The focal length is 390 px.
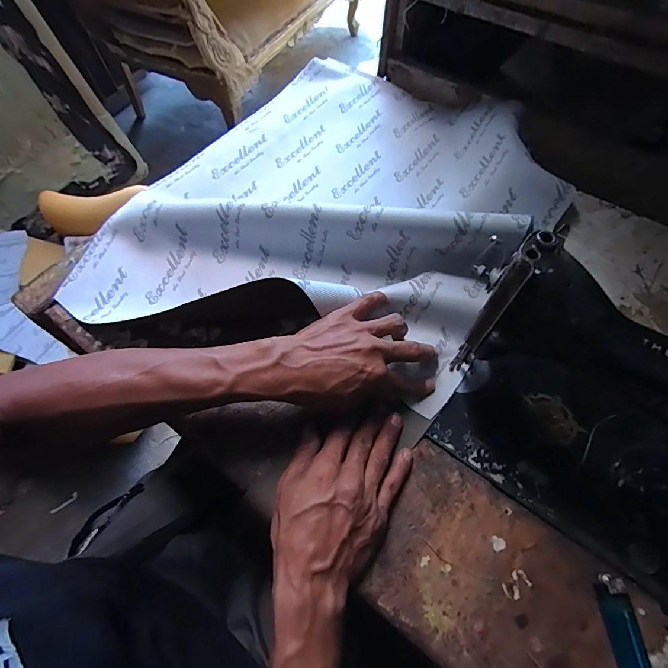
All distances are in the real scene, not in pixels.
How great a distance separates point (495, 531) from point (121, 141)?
167.4cm

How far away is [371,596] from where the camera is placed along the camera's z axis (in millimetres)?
331

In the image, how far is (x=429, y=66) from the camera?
66.1 cm

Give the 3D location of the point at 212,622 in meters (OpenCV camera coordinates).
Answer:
(-0.141, 0.334, 0.449)

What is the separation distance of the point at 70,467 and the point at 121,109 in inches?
68.62

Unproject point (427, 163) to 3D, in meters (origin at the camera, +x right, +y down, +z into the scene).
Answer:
(0.141, -0.257, 0.585)

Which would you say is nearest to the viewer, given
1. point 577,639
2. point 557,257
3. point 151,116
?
point 557,257

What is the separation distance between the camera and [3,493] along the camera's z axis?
1.024m

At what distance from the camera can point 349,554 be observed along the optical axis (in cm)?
31.7

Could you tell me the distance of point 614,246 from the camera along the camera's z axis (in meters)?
0.501

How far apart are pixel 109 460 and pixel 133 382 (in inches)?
37.45

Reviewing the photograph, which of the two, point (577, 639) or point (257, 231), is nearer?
point (577, 639)

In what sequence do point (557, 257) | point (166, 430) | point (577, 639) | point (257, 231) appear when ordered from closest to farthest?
point (557, 257) → point (577, 639) → point (257, 231) → point (166, 430)

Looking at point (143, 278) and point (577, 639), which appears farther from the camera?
point (143, 278)

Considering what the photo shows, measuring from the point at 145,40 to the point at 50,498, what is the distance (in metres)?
1.646

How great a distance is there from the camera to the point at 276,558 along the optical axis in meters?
0.311

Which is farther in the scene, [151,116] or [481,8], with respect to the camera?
[151,116]

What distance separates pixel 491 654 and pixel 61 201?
1.501 meters

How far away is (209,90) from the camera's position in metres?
1.637

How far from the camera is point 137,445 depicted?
1.102 meters

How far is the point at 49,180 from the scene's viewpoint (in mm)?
1303

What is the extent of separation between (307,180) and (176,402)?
390 mm

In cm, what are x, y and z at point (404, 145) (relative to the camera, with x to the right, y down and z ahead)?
(11.0, -29.5, 60.6)
